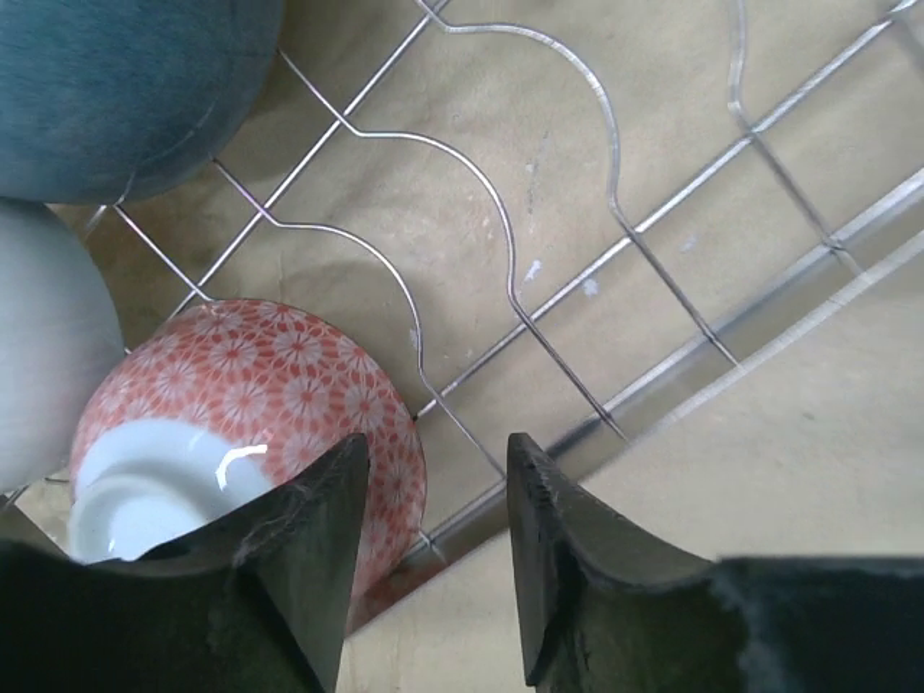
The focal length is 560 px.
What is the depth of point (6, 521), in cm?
22.5
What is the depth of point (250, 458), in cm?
14.4
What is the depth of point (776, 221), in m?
0.19
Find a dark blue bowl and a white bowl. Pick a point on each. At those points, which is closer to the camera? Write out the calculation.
Dark blue bowl: pixel (123, 93), depth ≈ 12.9 cm
White bowl: pixel (59, 324), depth ≈ 17.5 cm
Compare the depths: 12.9 < 17.5
Closer to the camera: dark blue bowl
